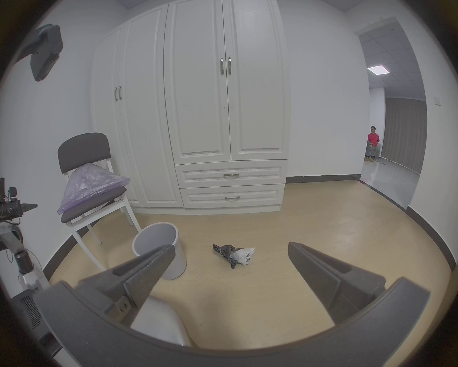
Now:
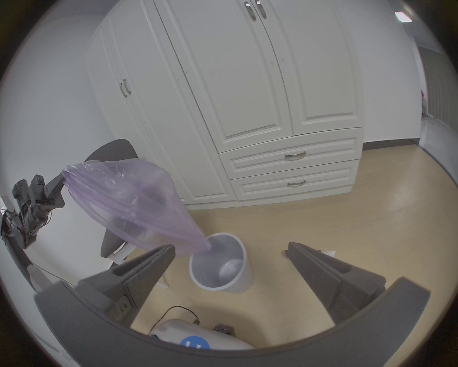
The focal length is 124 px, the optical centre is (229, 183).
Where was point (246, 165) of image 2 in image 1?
[194, 178]
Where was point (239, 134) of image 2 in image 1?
[192, 153]
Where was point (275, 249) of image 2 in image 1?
[208, 248]
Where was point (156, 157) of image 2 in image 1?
[124, 157]
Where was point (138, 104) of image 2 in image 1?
[124, 110]
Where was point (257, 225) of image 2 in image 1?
[197, 229]
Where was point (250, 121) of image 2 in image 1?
[201, 145]
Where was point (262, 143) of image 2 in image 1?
[208, 163]
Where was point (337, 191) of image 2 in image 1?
[267, 209]
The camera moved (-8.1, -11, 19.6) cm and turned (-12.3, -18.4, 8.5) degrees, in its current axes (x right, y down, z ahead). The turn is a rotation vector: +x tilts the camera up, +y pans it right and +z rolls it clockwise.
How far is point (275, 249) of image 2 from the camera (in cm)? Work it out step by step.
In image 1: (208, 248)
Lens distortion: too large to triangulate
Estimated depth ~ 57.9 cm
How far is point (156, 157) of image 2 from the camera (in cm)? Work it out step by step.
In image 1: (124, 157)
Lens distortion: too large to triangulate
Estimated depth ~ 77.9 cm
